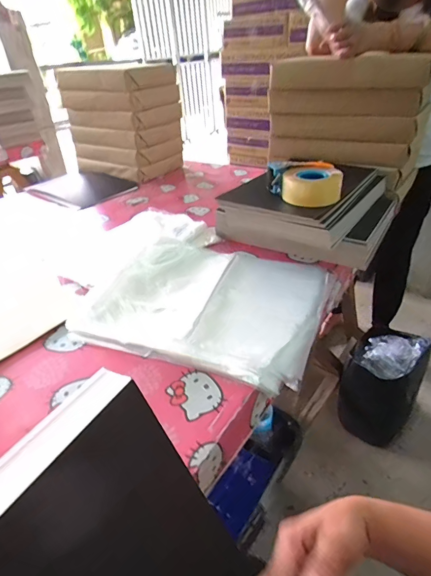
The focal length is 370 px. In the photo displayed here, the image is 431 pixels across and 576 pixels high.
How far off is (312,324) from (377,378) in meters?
0.689

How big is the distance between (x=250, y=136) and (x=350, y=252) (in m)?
1.505

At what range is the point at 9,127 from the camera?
6.738ft

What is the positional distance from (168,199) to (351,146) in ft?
1.890

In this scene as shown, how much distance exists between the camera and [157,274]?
2.600 ft

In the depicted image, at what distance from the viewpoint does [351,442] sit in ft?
4.370

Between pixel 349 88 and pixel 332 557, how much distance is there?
0.927 meters

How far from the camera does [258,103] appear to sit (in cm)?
193.6

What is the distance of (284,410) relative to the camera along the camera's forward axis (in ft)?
3.650

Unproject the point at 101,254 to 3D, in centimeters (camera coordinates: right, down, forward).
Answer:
(-28.0, -8.3, 89.8)

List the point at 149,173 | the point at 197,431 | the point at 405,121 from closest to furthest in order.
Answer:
the point at 197,431
the point at 405,121
the point at 149,173

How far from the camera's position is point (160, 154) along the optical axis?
137.5cm

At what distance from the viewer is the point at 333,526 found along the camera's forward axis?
0.308m

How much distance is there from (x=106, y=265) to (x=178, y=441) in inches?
19.38

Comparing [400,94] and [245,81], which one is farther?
[245,81]

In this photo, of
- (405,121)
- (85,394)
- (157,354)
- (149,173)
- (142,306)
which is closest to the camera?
(85,394)

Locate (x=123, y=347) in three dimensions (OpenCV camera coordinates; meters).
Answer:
(-0.158, 0.100, 0.624)

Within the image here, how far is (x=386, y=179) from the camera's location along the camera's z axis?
3.095 feet

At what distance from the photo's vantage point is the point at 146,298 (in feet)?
2.380

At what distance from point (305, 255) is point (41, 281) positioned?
1.957ft

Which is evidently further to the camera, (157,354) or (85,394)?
(157,354)

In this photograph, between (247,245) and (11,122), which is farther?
(11,122)

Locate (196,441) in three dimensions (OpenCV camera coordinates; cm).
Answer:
(-2.5, 19.9, 47.6)
